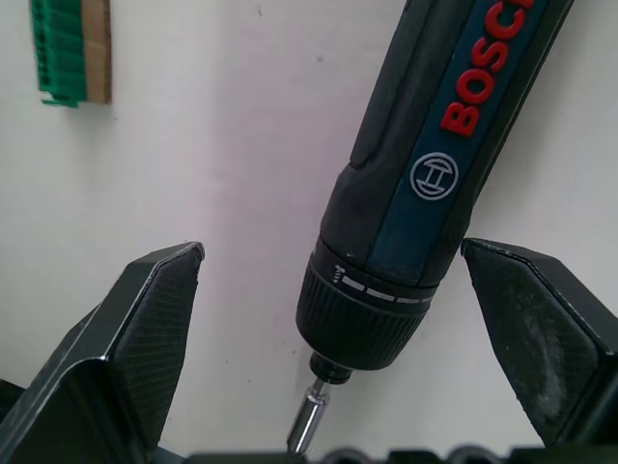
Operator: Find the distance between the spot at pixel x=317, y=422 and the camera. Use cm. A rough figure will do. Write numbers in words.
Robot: twelve centimetres
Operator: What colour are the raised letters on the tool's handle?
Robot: The raised letters are red.
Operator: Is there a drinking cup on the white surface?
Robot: No, there is no drinking cup on the white surface.
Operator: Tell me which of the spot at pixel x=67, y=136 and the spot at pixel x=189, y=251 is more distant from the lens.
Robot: the spot at pixel x=67, y=136
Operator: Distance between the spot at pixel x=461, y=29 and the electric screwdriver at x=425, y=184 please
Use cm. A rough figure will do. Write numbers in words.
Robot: four centimetres
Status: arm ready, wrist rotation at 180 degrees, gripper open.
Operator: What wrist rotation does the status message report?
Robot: The status message reports a wrist rotation of 180 degrees.
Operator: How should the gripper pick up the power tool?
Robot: Close the jaws around the sides of its thick body, keeping clear of the metal bit at the tip.
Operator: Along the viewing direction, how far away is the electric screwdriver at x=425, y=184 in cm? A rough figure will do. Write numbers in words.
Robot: nine centimetres
